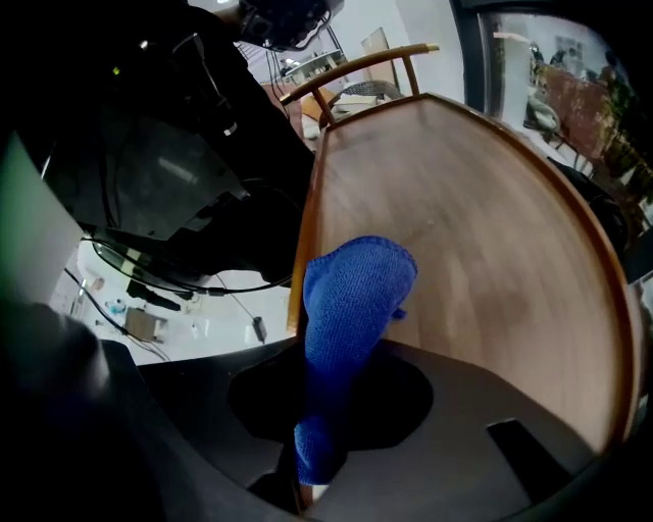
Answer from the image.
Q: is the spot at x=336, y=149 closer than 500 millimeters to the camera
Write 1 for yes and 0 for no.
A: 1
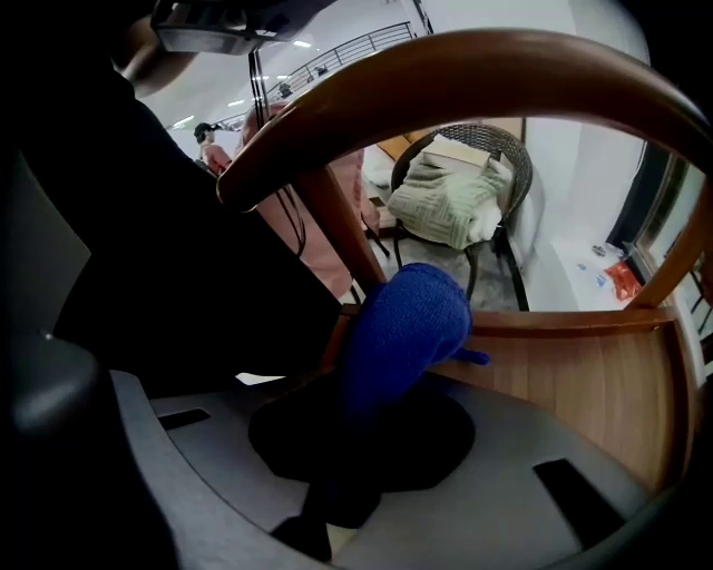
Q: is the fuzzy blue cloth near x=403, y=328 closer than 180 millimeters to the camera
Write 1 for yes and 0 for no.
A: 1
